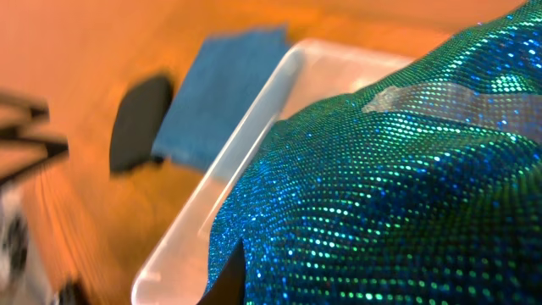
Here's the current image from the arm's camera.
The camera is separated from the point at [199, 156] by 19 in.
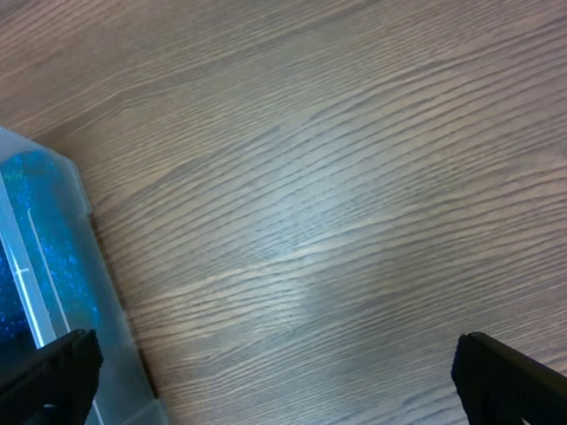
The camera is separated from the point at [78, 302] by 12 in.
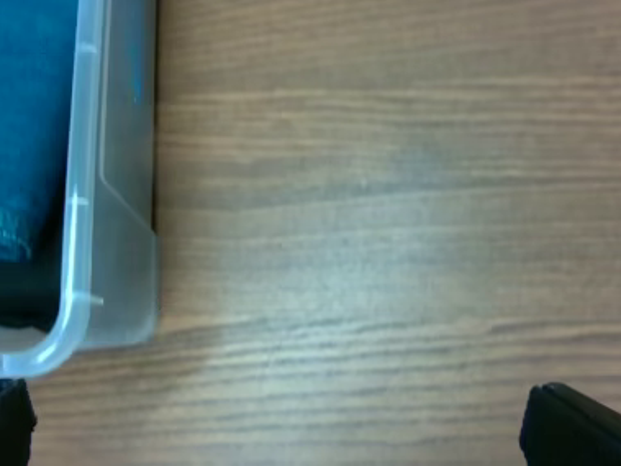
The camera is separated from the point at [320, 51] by 15 in.
